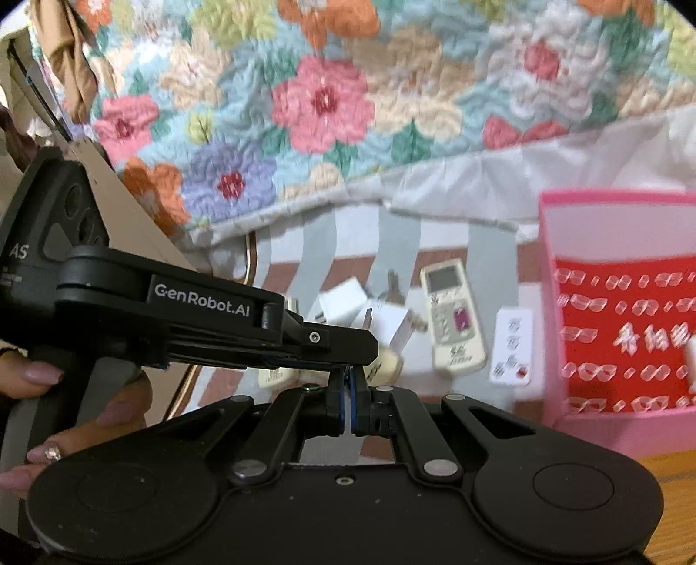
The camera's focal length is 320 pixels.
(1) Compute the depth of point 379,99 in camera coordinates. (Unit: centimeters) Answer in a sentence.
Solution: From where the picture was taken, point 379,99 is about 35.9 centimeters away.
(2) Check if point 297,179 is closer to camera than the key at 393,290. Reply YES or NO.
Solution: NO.
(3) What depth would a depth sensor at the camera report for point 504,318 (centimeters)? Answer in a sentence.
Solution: Relative to the camera, point 504,318 sits at a depth of 29.7 centimeters.
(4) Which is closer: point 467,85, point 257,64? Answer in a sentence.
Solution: Of point 467,85 and point 257,64, the shallower in depth is point 467,85.
